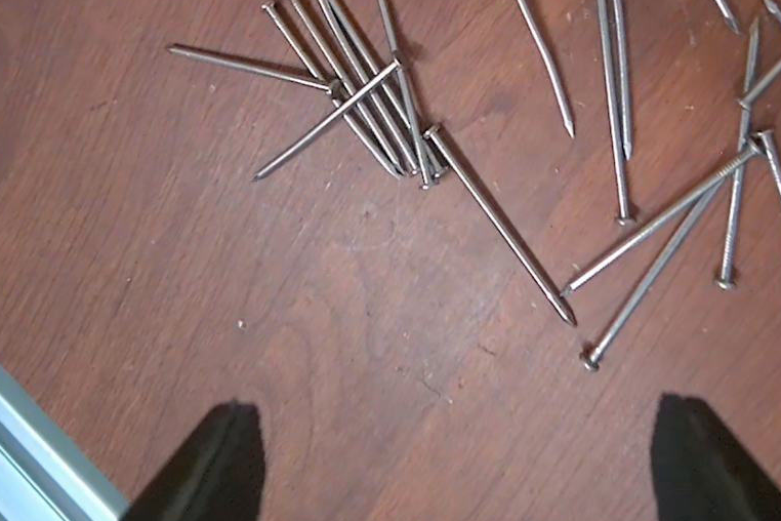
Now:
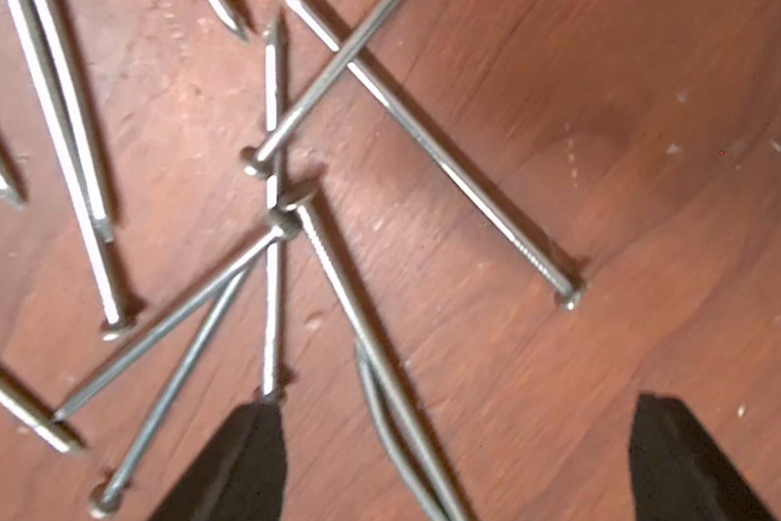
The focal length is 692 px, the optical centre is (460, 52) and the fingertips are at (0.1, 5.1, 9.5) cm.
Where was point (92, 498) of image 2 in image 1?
[572, 368]
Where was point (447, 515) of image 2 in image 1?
out of view
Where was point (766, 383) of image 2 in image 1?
out of view
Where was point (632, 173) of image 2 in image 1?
out of view
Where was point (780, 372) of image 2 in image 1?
out of view
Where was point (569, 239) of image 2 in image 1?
out of view
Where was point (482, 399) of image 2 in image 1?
out of view
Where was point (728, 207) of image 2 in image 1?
out of view
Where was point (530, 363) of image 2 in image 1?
out of view
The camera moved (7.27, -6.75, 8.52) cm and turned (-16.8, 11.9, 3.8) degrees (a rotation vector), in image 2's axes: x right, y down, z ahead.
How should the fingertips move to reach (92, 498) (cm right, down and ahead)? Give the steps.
Match in image 1: (572, 368)
Lens distortion: small
With the camera's turn undone = (572, 368) rotated by (16.8, -11.9, -3.8) degrees = (436, 141)
Parallax in y = 141 - 498 = -357 px
Pixels from centre = 141 - 52 = 89 px
Depth = (focal length * move down - pixels from centre * move ahead) / parallax = (692 * (-6.75) - 89 * 8.52) / (-357) = (-4671 - 758.28) / (-357) = -5429.28 / (-357) = 15.2 cm
Right of the camera ~ -8.1 cm
Down from the camera ~ 9.2 cm
Offset = (right, down, depth) - fingertips = (-8.1, 9.2, 15.2) - (0.1, 5.1, 9.5) = (-8.2, 4.1, 5.7) cm
Between the fingers? no
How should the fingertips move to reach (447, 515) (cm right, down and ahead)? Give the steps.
Match in image 1: out of view, so can't triangulate
Depth by eye ~ 14.8 cm
Right of the camera ~ -0.3 cm
Down from the camera ~ 9.3 cm
Offset = (right, down, depth) - fingertips = (-0.3, 9.3, 14.8) - (0.1, 5.1, 9.5) = (-0.4, 4.2, 5.3) cm
Between the fingers? no
